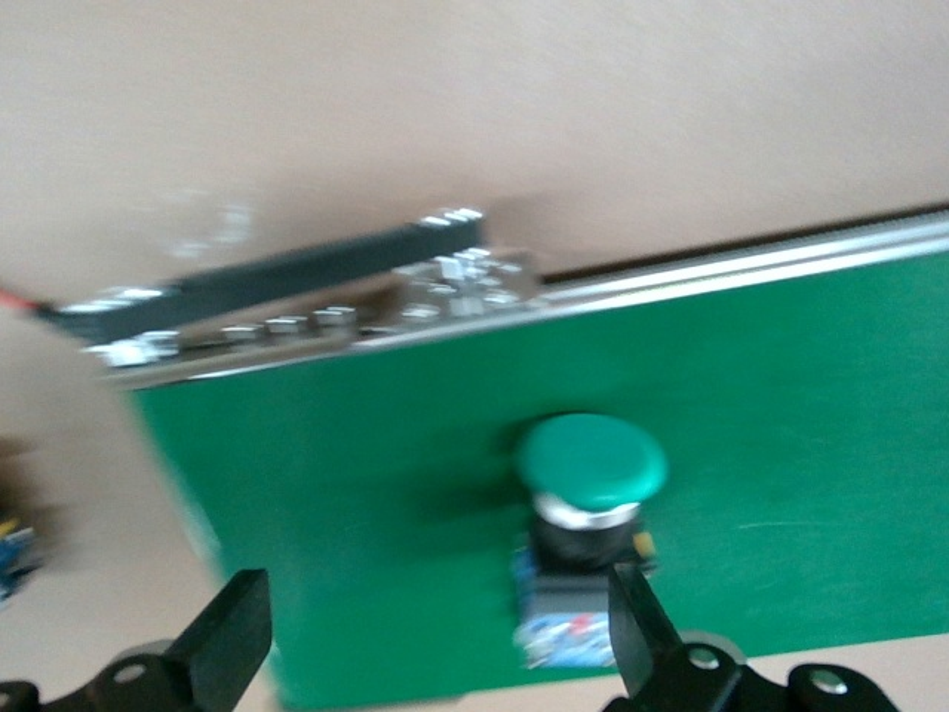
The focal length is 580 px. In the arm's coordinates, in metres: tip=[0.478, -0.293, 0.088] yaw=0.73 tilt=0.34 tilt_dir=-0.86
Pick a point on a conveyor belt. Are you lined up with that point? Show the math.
Conveyor belt: at (372, 491)
Where the gripper would land: (447, 517)
Error right in the image ≈ -0.023 m
Error up in the image ≈ 0.010 m
Image right, in the arm's axes = (cos(yaw), sin(yaw)) = (cos(0.73), sin(0.73)) = (0.745, 0.667)
Image up, in the arm's axes = (-sin(yaw), cos(yaw)) = (-0.667, 0.745)
Move = error right · image right + error up · image up = -0.023 · (0.745, 0.667) + 0.010 · (-0.667, 0.745) = (-0.024, -0.008) m
Goal = tip + move = (0.478, -0.293) + (-0.024, -0.008) = (0.454, -0.301) m
Distance to move = √((-0.024)² + (-0.008)²) = 0.025 m
Lined up (within 0.02 m)? 0.025 ≥ 0.02, so no
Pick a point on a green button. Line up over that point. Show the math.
Green button: at (592, 475)
Where the gripper would land: (447, 517)
Error right in the image ≈ 0.045 m
Error up in the image ≈ 0.024 m
Image right, in the arm's axes = (cos(yaw), sin(yaw)) = (cos(0.73), sin(0.73)) = (0.745, 0.667)
Image up, in the arm's axes = (-sin(yaw), cos(yaw)) = (-0.667, 0.745)
Move = error right · image right + error up · image up = 0.045 · (0.745, 0.667) + 0.024 · (-0.667, 0.745) = (0.018, 0.048) m
Goal = tip + move = (0.478, -0.293) + (0.018, 0.048) = (0.496, -0.245) m
Distance to move = √(0.018² + 0.048²) = 0.051 m
Lined up already (within 0.02 m)? 0.051 ≥ 0.02, so no
